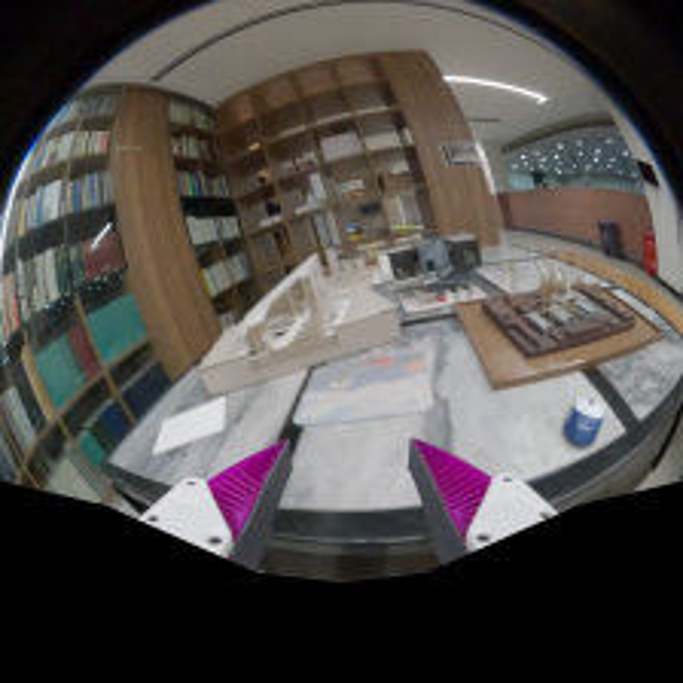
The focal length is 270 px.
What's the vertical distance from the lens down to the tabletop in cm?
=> 30.3 centimeters
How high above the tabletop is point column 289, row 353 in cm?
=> 5.0 centimeters
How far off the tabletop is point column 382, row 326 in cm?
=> 4.5 centimeters
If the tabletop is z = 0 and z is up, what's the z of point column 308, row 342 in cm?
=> 6.3 centimeters
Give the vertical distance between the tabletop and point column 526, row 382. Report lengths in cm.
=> 0.0 centimeters
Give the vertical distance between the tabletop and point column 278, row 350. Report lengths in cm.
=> 6.6 centimeters
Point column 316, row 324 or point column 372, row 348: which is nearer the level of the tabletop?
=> point column 372, row 348
